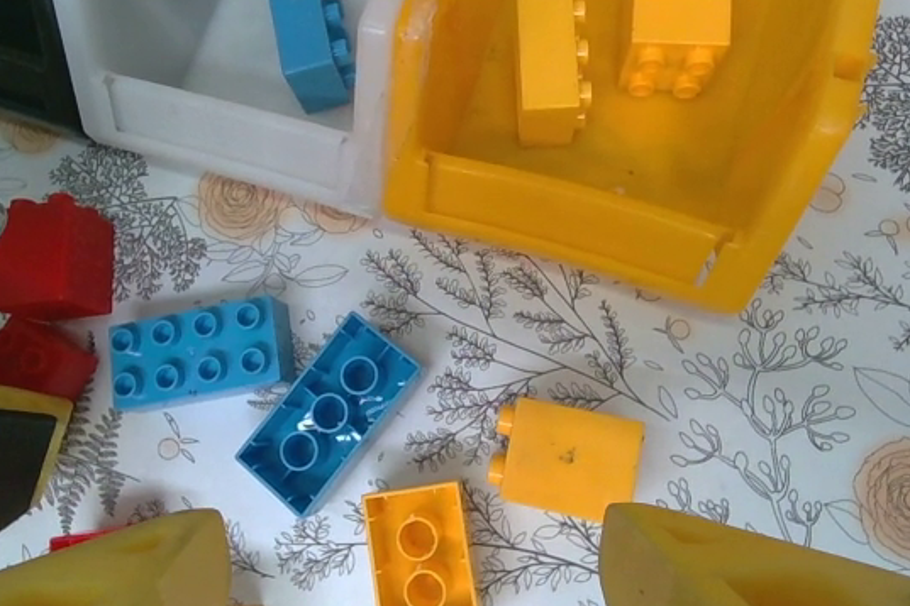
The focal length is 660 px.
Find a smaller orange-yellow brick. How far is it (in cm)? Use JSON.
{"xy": [554, 92], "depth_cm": 22.2}
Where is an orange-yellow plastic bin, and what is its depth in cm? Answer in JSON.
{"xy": [715, 192], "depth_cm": 23.7}
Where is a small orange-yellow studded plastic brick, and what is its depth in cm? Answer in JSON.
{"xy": [422, 569], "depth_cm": 20.5}
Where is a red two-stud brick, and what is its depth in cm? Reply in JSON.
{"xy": [53, 256], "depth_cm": 24.0}
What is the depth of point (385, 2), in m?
0.187
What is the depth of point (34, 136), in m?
0.291
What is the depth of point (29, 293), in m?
0.238
